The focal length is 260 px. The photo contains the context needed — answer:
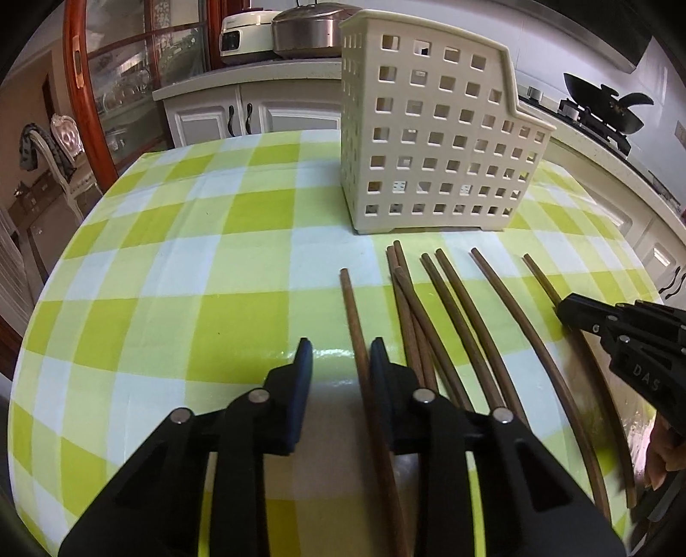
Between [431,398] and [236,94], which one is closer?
[431,398]

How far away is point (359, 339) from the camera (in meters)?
0.14

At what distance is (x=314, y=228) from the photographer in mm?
192

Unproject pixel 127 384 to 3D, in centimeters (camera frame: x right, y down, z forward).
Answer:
(-12.6, 6.0, 10.8)

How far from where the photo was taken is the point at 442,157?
0.466 feet

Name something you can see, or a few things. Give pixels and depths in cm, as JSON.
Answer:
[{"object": "white basket", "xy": [433, 142], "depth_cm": 13.6}, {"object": "checked worktop", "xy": [180, 266], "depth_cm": 16.6}]

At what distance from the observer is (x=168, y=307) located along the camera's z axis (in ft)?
0.47

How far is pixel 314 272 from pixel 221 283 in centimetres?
6.1

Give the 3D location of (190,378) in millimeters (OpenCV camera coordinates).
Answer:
(-81, 51, 117)

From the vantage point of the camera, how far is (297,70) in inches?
16.72

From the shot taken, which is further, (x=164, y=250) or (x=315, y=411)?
(x=164, y=250)

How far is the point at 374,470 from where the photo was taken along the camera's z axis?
0.10 m

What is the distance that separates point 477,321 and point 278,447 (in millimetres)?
128

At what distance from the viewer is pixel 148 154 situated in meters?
0.32

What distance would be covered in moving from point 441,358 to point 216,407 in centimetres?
11.7

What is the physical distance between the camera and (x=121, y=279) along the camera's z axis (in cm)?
15.6

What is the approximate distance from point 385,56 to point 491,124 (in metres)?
0.08
